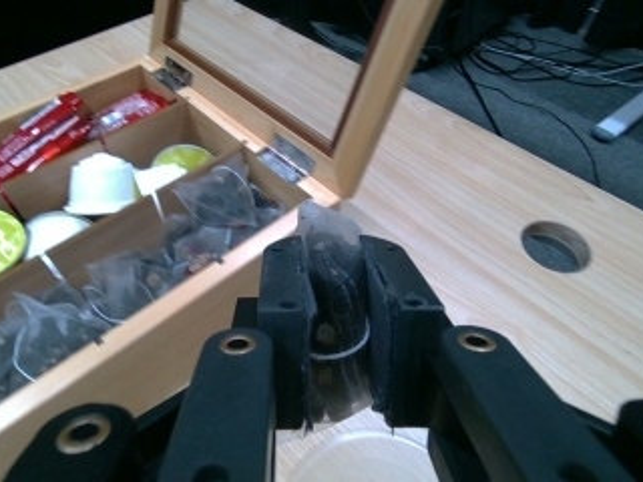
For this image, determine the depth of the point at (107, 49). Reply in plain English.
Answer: The camera depth at the point at (107, 49) is 49.9 centimeters.
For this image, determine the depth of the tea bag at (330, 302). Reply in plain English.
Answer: The camera depth at the tea bag at (330, 302) is 8.9 centimeters.
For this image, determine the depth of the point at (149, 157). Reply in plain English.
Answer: The camera depth at the point at (149, 157) is 31.7 centimeters.
